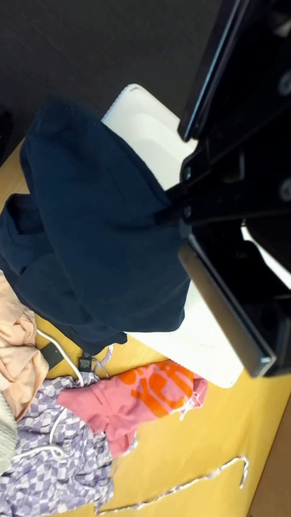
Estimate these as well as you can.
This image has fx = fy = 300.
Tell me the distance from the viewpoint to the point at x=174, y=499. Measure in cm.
60.1

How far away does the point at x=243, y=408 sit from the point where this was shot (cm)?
63.0

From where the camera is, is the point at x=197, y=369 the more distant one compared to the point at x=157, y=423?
no

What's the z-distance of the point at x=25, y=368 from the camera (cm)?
44.8

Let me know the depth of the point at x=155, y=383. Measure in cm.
52.6

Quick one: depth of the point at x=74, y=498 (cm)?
52.7

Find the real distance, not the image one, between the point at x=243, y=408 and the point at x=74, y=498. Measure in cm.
36.7

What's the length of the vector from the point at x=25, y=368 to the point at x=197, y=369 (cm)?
25.8

